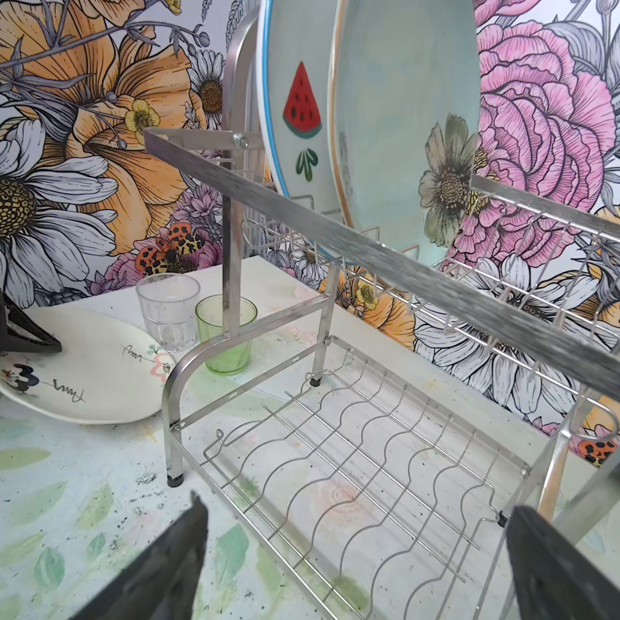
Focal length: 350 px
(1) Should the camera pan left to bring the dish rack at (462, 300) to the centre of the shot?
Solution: No
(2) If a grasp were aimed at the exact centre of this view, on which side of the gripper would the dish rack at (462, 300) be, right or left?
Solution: Right
